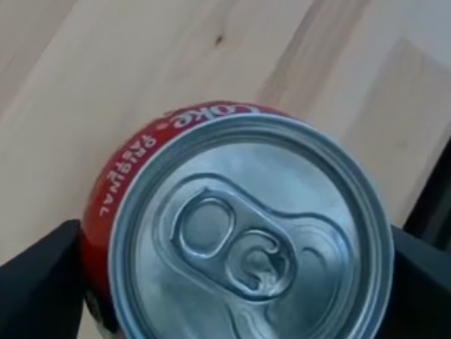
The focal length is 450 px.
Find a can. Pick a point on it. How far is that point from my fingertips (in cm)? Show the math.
Where the fingertips would meet: pixel (205, 239), depth ≈ 11.0 cm
Can: pixel (238, 246), depth ≈ 8.3 cm
Forward = object depth - fingertip depth = 8.3 - 11.0 = -2.7 cm
Right of the fingertips ≈ 0.4 cm
Down from the fingertips ≈ -0.3 cm
Distance = sqrt(forward^2 + right^2 + down^2) = sqrt((-2.7)^2 + 0.4^2 + (-0.3)^2) = 2.7 cm
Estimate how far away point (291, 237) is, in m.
0.083
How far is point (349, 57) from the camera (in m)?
0.214
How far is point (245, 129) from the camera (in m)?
0.085
